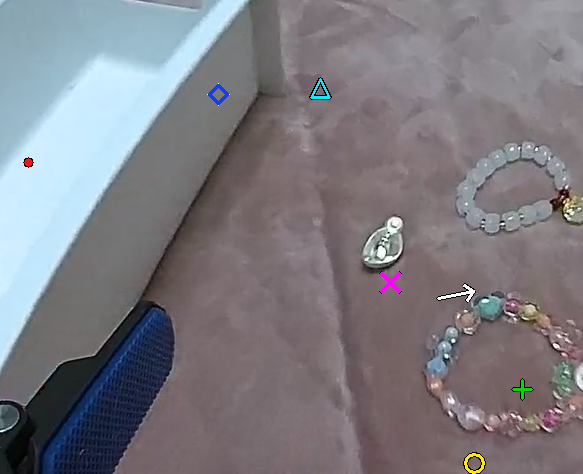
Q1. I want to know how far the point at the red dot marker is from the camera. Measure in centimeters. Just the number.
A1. 35.4

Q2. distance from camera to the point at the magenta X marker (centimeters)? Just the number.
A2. 27.2

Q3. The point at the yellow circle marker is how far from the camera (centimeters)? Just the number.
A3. 21.4

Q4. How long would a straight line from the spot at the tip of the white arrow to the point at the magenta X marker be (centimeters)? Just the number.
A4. 4.2

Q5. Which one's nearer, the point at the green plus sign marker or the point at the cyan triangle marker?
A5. point at the green plus sign marker

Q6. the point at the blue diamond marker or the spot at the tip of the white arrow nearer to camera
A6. spot at the tip of the white arrow

